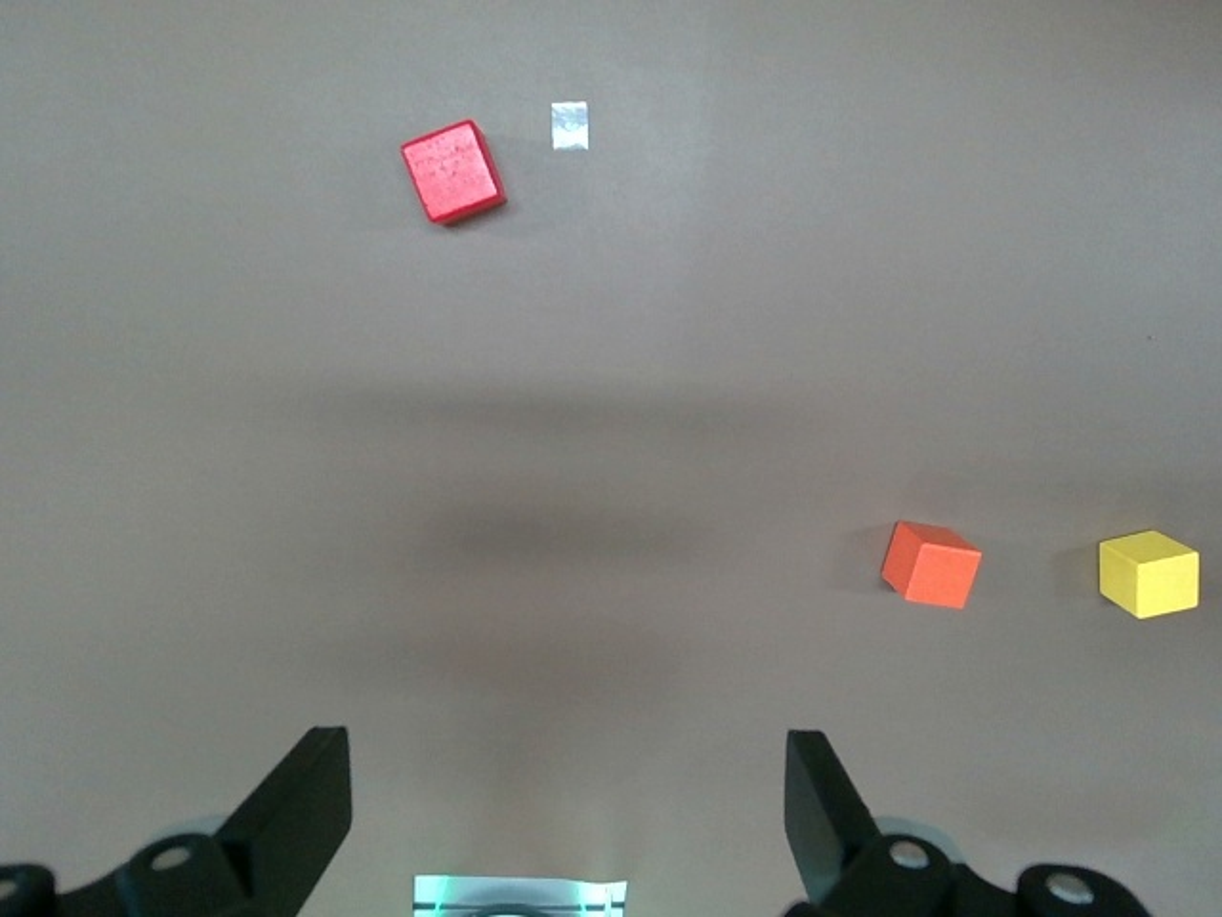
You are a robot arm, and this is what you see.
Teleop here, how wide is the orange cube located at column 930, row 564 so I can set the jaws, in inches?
2.6 inches

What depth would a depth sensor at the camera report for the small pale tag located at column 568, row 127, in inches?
19.8 inches

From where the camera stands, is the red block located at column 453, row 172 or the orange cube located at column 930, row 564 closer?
The red block

